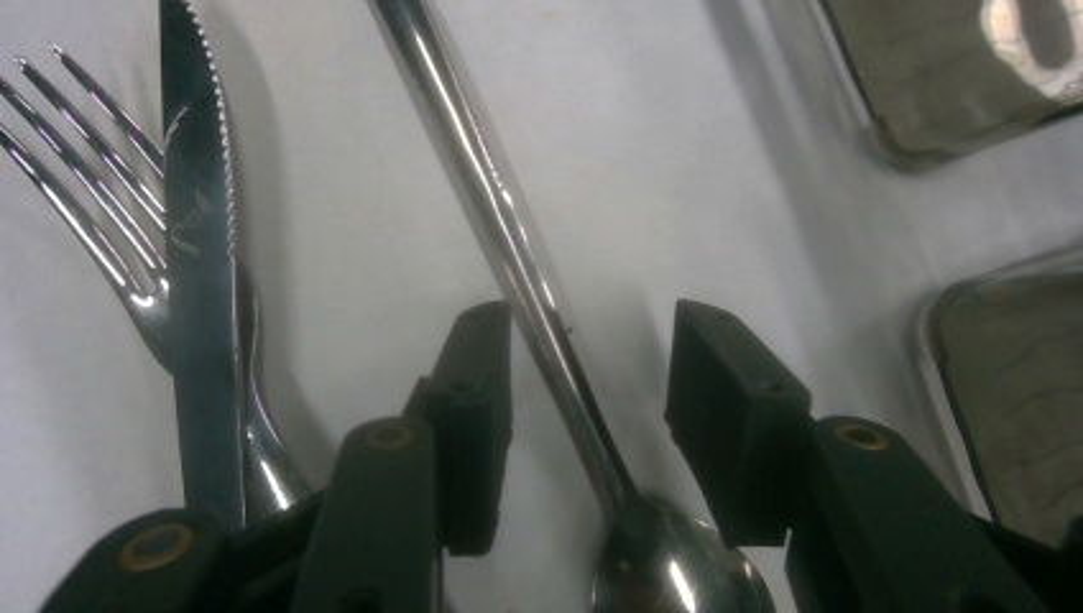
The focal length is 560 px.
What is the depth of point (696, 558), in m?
0.108
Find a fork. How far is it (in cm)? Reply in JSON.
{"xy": [136, 272], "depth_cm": 11.0}
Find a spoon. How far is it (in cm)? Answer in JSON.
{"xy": [670, 568], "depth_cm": 10.7}
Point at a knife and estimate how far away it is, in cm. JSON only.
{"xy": [200, 249], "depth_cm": 10.1}
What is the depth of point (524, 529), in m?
0.115
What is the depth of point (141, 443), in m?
0.110
